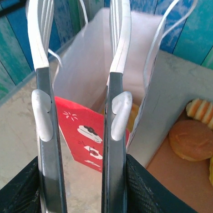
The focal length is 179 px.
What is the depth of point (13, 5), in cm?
26.1
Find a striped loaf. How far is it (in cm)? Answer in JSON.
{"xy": [208, 115], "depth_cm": 41.4}
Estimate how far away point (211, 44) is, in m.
0.505
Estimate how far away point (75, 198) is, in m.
0.391
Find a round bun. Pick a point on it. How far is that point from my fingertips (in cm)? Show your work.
Where the fingertips would meet: at (83, 163), depth ≈ 9.6 cm
Round bun: at (193, 140), depth ≈ 37.9 cm
Ahead = object depth - fingertip depth = 37.9 - 9.6 = 28.3 cm
Right of the fingertips ≈ 24.0 cm
Down from the fingertips ≈ 4.8 cm
Straight-line distance = √(ahead² + right² + down²) = √(28.3² + 24.0² + 4.8²) = 37.4 cm
